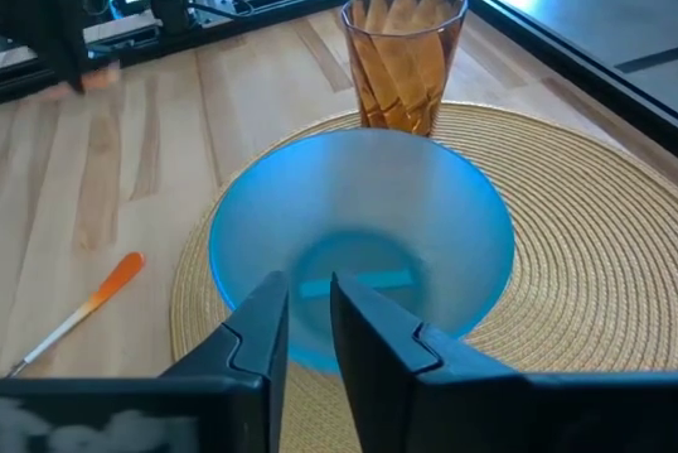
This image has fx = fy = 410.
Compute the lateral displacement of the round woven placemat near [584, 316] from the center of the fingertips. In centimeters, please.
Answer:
It's 17.6 centimeters right.
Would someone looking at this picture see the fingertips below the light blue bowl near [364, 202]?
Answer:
Yes.
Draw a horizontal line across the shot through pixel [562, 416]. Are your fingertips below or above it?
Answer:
In the shot, the fingertips are above pixel [562, 416].
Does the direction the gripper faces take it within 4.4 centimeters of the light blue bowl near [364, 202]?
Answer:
No.
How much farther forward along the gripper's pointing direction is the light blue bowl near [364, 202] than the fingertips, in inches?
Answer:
Roughly 8.0 inches.
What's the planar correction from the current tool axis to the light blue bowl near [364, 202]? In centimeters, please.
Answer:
Shift 5.4 centimeters right and 3.9 centimeters down.
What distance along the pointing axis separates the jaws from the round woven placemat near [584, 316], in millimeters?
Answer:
117 millimeters from the fingertips.
